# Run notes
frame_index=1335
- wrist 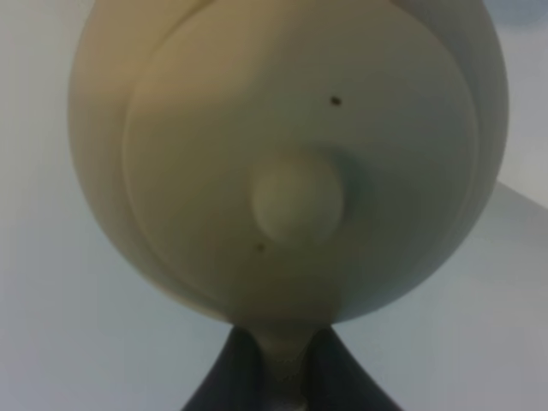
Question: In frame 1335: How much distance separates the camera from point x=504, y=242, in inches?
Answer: roughly 13.4in

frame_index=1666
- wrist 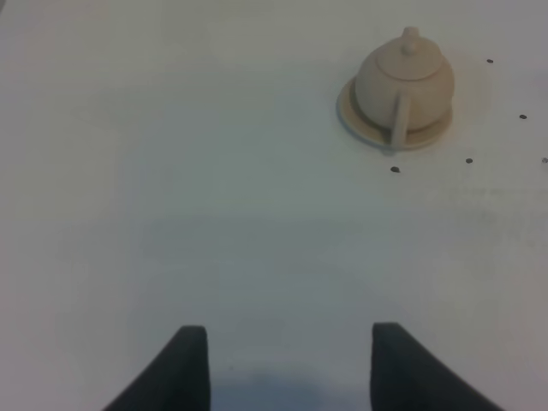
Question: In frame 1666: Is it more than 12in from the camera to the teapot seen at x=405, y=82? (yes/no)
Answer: yes

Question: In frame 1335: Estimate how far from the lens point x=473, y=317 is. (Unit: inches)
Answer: roughly 13.8in

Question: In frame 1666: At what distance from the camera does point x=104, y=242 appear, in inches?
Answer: roughly 16.7in

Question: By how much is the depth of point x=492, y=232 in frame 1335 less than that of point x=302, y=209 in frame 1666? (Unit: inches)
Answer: 4.0in

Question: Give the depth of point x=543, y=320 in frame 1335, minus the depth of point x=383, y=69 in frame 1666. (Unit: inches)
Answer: -3.9in

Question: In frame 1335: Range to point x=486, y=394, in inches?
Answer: roughly 14.0in

